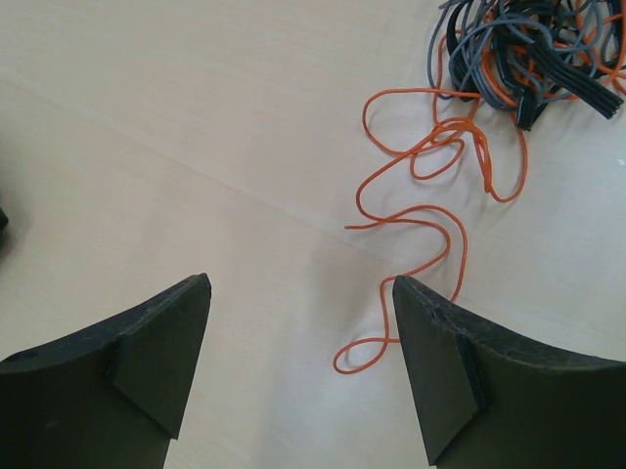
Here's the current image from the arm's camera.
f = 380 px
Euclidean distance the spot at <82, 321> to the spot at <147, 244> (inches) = 3
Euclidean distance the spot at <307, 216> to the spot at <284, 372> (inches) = 4
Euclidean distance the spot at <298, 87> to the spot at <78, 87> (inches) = 7
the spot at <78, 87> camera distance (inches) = 12
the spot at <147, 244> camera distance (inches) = 11
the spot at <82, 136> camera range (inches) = 12
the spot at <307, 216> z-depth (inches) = 9
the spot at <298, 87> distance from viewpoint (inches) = 10
